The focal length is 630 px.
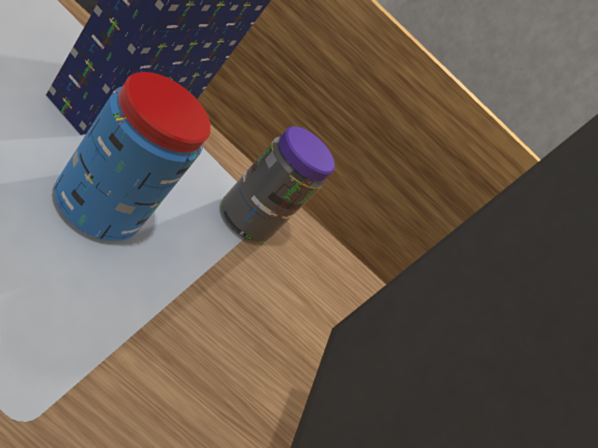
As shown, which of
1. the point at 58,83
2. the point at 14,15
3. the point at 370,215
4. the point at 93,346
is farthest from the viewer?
the point at 370,215

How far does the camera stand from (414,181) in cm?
109.7

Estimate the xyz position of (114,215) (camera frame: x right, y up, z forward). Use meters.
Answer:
(-0.154, 0.007, 0.525)

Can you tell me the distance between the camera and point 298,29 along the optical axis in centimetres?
103.9

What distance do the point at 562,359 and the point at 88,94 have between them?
1.627 ft

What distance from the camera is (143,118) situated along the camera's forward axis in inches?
18.57

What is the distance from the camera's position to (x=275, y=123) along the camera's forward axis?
1.127m

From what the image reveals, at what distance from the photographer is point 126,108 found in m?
0.477

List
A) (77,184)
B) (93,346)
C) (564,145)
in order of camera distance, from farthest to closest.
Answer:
(77,184) > (93,346) > (564,145)

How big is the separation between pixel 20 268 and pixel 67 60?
0.223 meters

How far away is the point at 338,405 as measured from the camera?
0.402 meters

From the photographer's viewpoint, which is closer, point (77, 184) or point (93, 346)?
point (93, 346)

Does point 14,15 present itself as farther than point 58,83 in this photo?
Yes

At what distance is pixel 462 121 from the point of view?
3.368ft

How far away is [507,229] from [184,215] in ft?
1.176

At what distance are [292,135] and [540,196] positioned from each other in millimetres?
307

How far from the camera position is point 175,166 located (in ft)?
1.645

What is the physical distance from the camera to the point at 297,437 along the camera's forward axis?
423 millimetres

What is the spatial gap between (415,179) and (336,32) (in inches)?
11.17

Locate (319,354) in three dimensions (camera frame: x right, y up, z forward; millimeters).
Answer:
(21, -133, 641)

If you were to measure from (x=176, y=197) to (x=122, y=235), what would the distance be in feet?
0.367

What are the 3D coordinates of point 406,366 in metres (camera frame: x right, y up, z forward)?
(0.062, -0.082, 0.362)
